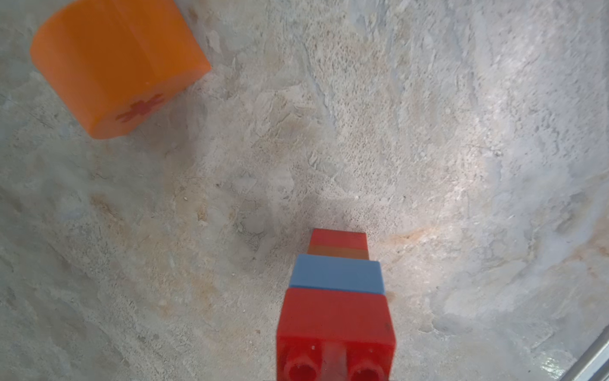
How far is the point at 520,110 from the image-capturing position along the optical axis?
12.8 cm

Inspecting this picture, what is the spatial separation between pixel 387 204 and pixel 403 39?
0.072 m

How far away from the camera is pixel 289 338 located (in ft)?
0.248

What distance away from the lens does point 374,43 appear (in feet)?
0.429

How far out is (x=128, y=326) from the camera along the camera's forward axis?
0.211 meters

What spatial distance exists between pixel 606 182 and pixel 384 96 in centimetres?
11.8

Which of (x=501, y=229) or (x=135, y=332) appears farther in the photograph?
(x=135, y=332)

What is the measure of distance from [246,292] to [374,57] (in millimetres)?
146

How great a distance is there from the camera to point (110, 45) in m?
0.120

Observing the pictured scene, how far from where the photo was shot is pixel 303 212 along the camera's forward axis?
0.161 meters

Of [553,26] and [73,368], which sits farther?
[73,368]

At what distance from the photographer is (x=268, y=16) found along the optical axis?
0.135m

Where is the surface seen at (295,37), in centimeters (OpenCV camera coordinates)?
(-0.3, -6.1, 13.5)

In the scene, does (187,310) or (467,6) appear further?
(187,310)

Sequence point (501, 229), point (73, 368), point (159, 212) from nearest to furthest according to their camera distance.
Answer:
point (501, 229) → point (159, 212) → point (73, 368)

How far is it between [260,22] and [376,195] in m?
0.091

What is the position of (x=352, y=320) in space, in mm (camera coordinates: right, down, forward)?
(14, 36, 80)

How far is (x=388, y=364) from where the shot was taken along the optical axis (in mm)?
73

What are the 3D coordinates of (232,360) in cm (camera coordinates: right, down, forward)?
(-5.3, 12.0, 20.8)

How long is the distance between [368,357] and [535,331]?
16.4cm

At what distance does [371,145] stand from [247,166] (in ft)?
0.214

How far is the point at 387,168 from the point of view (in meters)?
0.146

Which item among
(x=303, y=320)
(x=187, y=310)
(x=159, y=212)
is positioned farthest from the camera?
(x=187, y=310)
